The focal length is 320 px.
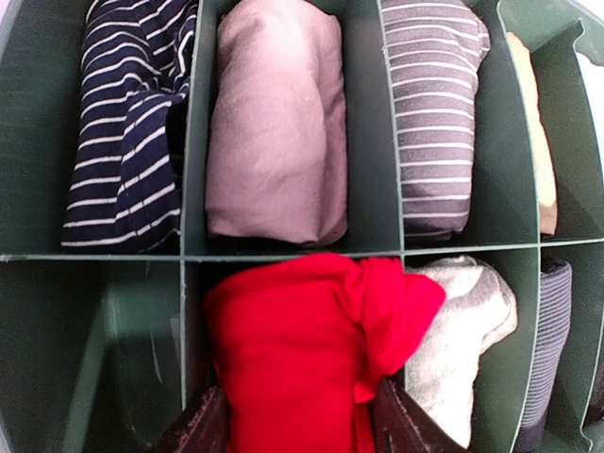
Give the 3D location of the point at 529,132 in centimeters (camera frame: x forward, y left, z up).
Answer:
(9.9, -9.2, 3.7)

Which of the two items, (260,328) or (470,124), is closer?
(260,328)

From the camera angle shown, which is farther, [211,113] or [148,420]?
[148,420]

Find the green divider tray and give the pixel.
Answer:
[94,260]

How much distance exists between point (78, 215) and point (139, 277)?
2.38 inches

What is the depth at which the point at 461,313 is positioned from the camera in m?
0.091

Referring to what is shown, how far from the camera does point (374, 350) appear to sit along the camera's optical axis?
0.239 ft

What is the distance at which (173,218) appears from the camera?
0.088m

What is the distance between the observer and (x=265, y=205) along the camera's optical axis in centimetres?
10.2

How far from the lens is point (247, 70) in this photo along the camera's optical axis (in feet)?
0.330

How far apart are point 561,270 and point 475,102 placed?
8.5 centimetres

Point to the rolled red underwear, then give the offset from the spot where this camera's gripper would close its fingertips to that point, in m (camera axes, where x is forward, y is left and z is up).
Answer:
[302, 349], offset (-0.019, 0.000, 0.025)

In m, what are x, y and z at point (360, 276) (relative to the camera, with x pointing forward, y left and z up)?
(0.076, -0.016, -0.012)

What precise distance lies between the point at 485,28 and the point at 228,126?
11.8 centimetres

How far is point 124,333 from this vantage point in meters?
0.139

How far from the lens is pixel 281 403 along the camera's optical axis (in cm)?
7.1

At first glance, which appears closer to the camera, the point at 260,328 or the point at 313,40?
the point at 260,328

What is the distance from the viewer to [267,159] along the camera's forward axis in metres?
0.100
